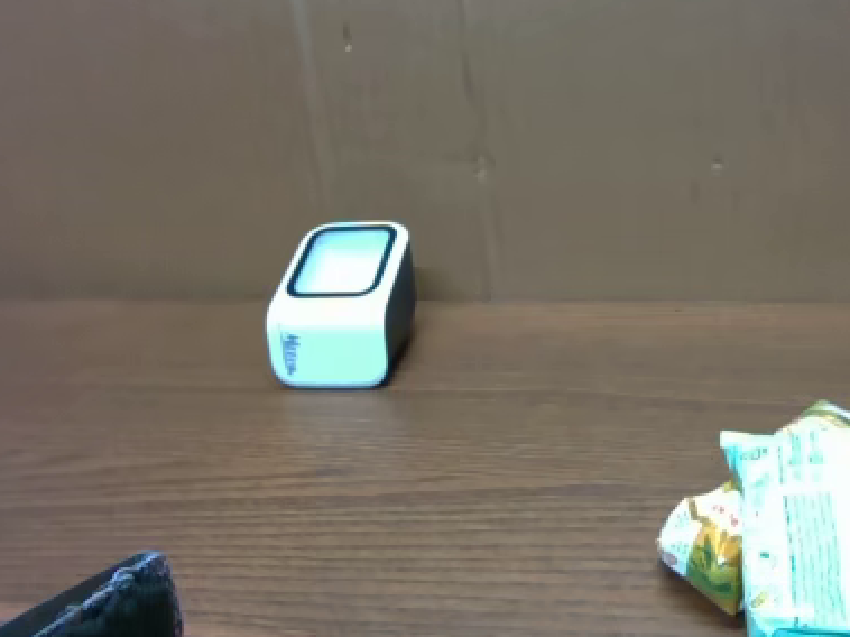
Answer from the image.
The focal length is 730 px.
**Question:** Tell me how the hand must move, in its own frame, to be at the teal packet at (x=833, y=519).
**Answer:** Right: 0.112 meters, down: 0.104 meters and forward: 0.142 meters

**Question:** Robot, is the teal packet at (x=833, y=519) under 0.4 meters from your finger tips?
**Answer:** Yes

